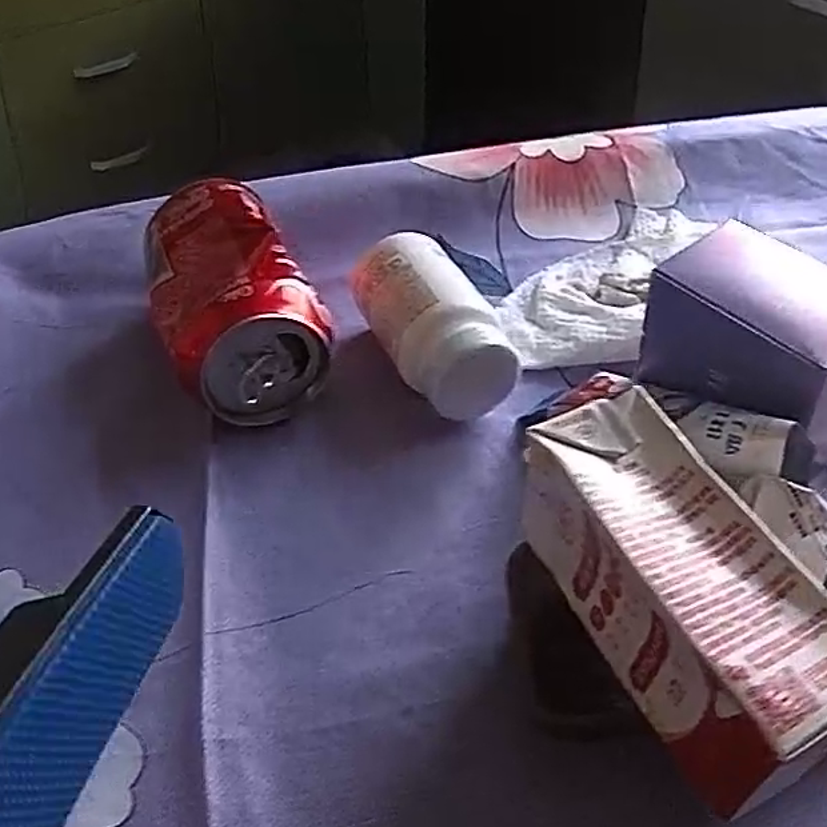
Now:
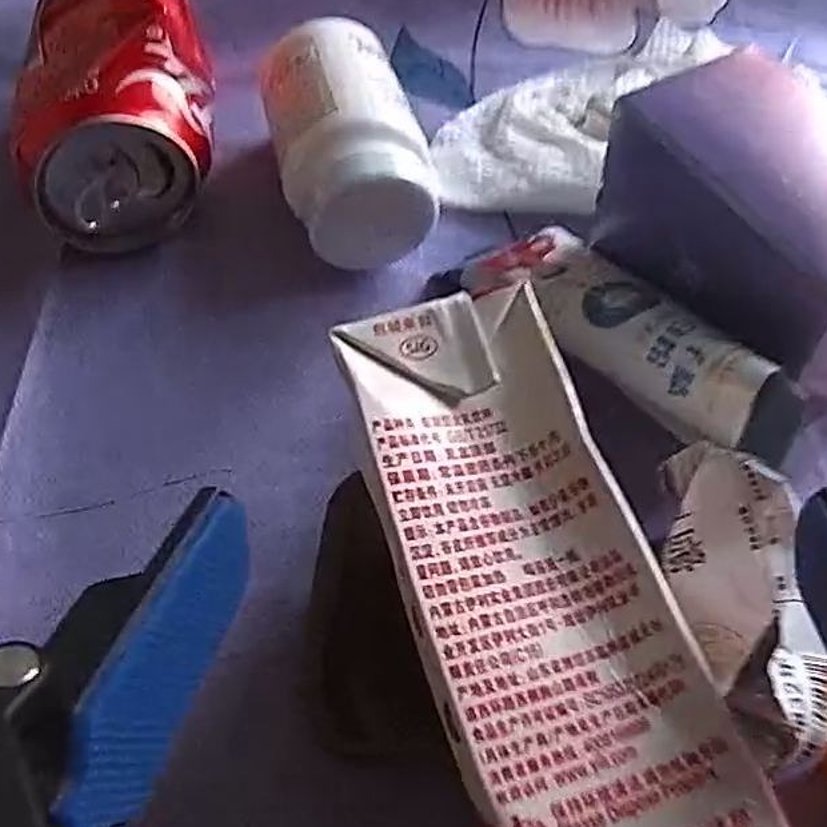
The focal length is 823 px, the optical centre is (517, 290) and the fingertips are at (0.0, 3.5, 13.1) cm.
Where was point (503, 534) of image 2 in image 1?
[669, 525]
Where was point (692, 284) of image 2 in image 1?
[721, 386]
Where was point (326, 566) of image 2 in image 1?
[518, 610]
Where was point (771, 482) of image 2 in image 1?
[807, 493]
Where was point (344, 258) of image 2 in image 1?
[457, 412]
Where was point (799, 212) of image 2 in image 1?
[788, 320]
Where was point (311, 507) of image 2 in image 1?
[480, 584]
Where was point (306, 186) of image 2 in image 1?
[423, 360]
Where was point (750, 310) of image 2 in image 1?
[765, 393]
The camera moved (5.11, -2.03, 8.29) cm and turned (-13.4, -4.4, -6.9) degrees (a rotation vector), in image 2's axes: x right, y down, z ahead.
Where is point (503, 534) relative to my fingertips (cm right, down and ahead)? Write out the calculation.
Same point in image 1: (669, 525)
Lens distortion: small
With the camera's turn undone = (669, 525) rotated by (13.4, 4.4, 6.9) degrees = (711, 349)
Shift in x = 711 - 503 = 208 px
Pixels from centre = 711 - 517 = 194 px
Depth = (focal length * move right - pixels from centre * move ahead) / shift = (823 * 5.11 - 194 * 8.29) / 208 = (4205.53 - 1608.26) / 208 = 2597.27 / 208 = 12.5 cm
Right of the camera = (x - centre x) * depth / focal length = (503 - 517) * 12.5 / 823 = -0.2 cm
Down from the camera = (y - centre y) * depth / focal length = (534 - 290) * 12.5 / 823 = 3.7 cm
From the fingertips = (right, down, depth) - fingertips = (-0.2, 3.7, 12.5) - (0.0, 3.5, 13.1) = (-0.2, 0.2, -0.6) cm
Between the fingers? yes
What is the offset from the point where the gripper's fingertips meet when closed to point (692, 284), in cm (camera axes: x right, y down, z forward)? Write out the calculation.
Same point in image 1: (721, 386)
Lens distortion: small
With the camera's turn undone = (721, 386) rotated by (13.4, 4.4, 6.9) degrees = (787, 221)
Shift in x = 787 - 692 = 95 px
Pixels from centre = 787 - 517 = 270 px
Depth = (focal length * move right - pixels from centre * move ahead) / shift = (823 * 5.11 - 270 * 8.29) / 95 = (4205.53 - 2238.3) / 95 = 1967.23 / 95 = 20.7 cm
Right of the camera = (x - centre x) * depth / focal length = (692 - 517) * 20.7 / 823 = 4.4 cm
Down from the camera = (y - centre y) * depth / focal length = (284 - 290) * 20.7 / 823 = -0.2 cm
From the fingertips = (right, down, depth) - fingertips = (4.4, -0.2, 20.7) - (0.0, 3.5, 13.1) = (4.4, -3.7, 7.6) cm
Between the fingers? no
